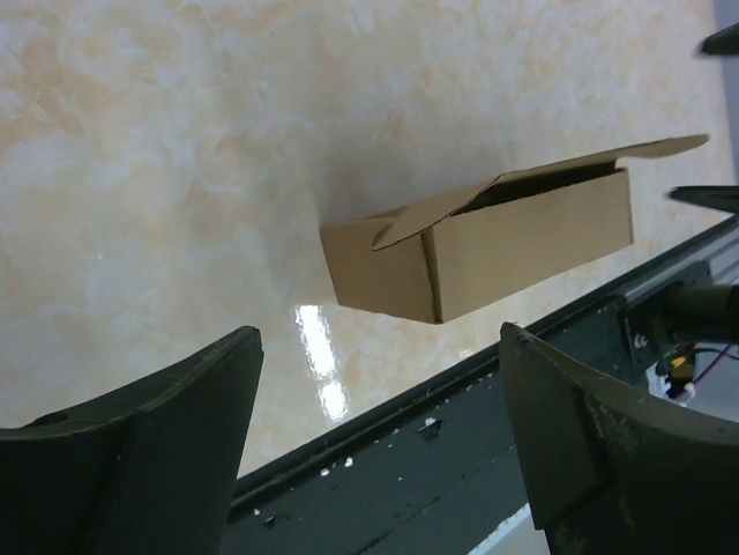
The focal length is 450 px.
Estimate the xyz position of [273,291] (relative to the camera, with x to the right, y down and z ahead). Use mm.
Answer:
(-59, 8, 259)

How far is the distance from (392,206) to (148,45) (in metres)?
0.164

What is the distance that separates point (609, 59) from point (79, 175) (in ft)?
1.556

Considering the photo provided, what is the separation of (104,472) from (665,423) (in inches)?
3.32

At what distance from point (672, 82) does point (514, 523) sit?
0.509 metres

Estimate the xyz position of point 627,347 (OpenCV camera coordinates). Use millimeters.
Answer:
(252, 69, 447)

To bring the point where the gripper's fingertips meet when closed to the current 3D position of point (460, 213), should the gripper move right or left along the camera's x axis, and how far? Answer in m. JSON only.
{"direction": "right", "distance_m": 0.038}

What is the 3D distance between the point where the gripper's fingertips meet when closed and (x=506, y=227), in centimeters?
10.7

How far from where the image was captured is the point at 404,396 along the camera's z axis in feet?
1.017

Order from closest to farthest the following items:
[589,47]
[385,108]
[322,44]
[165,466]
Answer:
[165,466] < [322,44] < [385,108] < [589,47]

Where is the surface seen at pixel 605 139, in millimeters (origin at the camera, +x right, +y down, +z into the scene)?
(228, -137, 442)

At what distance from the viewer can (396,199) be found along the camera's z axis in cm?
30.6

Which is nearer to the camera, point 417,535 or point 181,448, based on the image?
point 181,448

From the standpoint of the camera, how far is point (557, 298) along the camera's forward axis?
400 millimetres

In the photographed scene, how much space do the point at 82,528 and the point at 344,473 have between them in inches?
9.22

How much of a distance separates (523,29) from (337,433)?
0.354 metres

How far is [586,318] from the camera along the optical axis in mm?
420

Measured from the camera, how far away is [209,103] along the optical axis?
0.241 meters

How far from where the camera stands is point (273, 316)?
0.850 ft

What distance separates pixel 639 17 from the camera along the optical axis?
479 mm

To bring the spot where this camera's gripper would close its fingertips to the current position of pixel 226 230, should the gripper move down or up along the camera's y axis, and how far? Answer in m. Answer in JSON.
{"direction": "up", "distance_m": 0.045}

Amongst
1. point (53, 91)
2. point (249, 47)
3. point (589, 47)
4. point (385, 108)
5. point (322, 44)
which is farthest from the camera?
point (589, 47)

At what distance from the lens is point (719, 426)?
67mm

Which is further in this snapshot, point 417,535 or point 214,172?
point 417,535

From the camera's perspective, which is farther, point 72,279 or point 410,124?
point 410,124

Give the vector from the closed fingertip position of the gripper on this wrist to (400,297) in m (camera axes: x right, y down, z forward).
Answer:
(0.011, -0.010, 0.075)

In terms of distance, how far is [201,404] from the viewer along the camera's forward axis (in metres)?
0.099
